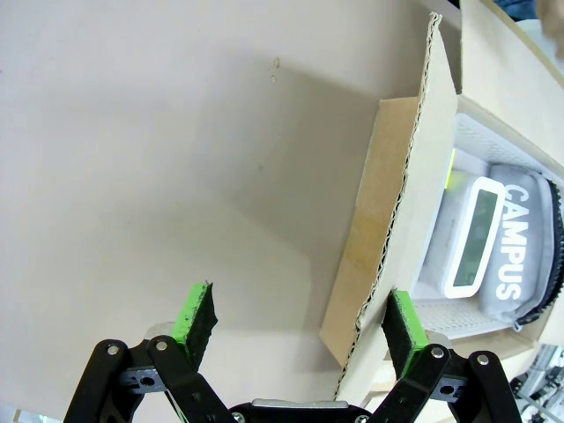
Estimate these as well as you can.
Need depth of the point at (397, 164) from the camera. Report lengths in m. Around 0.254 metres.
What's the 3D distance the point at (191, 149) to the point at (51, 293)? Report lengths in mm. I get 187 millimetres.
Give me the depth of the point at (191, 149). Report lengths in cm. It's roughly 24.8 centimetres from the lens.
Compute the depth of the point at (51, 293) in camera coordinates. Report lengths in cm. Roughly 23.3 centimetres from the viewpoint.
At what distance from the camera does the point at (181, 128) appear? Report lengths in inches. Roughly 9.5 inches from the viewpoint.
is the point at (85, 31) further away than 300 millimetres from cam no
